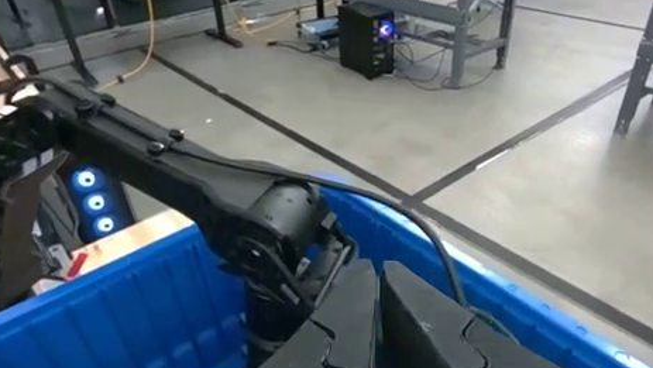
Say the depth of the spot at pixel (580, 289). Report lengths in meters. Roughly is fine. About 1.75 meters.
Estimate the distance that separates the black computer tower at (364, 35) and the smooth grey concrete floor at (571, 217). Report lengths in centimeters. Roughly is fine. About 220 centimeters.
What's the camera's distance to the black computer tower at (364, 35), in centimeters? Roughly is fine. About 366 centimeters.
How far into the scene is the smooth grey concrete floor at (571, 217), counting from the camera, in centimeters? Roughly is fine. About 211 centimeters.
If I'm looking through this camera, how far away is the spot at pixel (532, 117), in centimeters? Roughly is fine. About 297 centimeters.
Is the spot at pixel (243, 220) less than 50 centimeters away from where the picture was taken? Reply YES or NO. YES.
